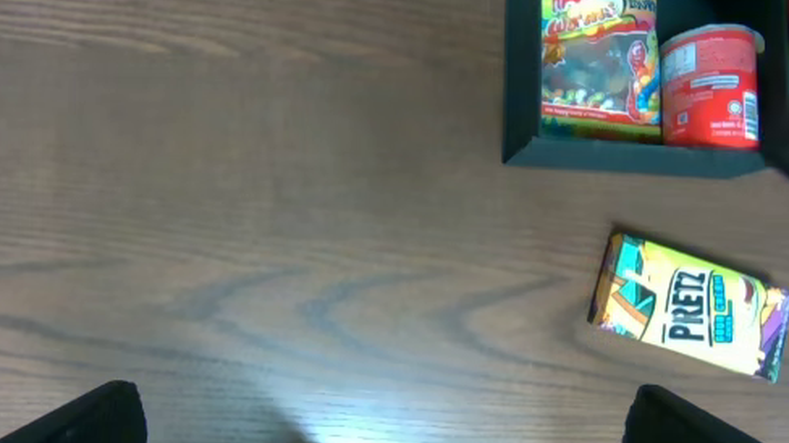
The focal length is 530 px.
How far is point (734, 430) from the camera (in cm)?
7.4
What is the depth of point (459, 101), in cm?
46.2
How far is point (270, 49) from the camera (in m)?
0.460
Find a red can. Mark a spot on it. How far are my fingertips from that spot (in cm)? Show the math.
Where the fingertips would meet: at (377, 410), depth ~ 9.5 cm
Red can: at (708, 54), depth ~ 40.1 cm
Forward = object depth - fingertip depth = 40.1 - 9.5 = 30.6 cm
Right of the fingertips ~ 25.2 cm
Down from the fingertips ~ -16.5 cm
Straight-line distance = sqrt(forward**2 + right**2 + down**2) = sqrt(30.6**2 + 25.2**2 + (-16.5)**2) = 42.9 cm
